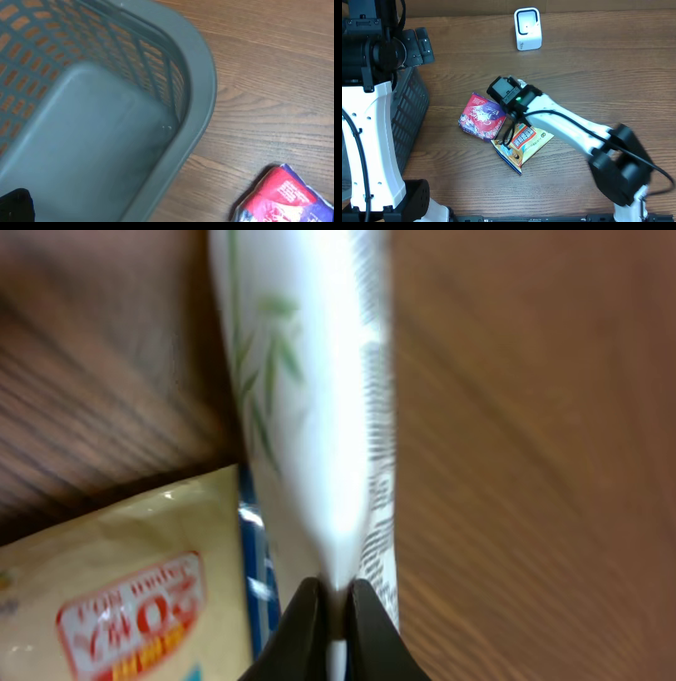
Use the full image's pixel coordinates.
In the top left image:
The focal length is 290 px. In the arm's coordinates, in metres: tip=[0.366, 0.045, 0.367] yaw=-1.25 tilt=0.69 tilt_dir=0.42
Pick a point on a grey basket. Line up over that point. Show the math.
Grey basket: at (71, 95)
Going straight down, the gripper lands at: (195, 177)
Offset right in the picture ≈ -0.209 m
Offset up in the picture ≈ 0.134 m
Picture right, in the arm's axes = (cos(yaw), sin(yaw)) = (cos(-1.25), sin(-1.25)) = (0.315, -0.949)
Picture up, in the arm's axes = (-sin(yaw), cos(yaw)) = (0.949, 0.315)
Move = offset right · picture right + offset up · picture up = -0.209 · (0.315, -0.949) + 0.134 · (0.949, 0.315) = (0.061, 0.241) m
New position = tip + move = (0.366, 0.045) + (0.061, 0.241) = (0.427, 0.286) m
Length of the move = √(0.061² + 0.241²) = 0.249 m
Lined up already (within 0.02 m)? 0.249 ≥ 0.02, so no
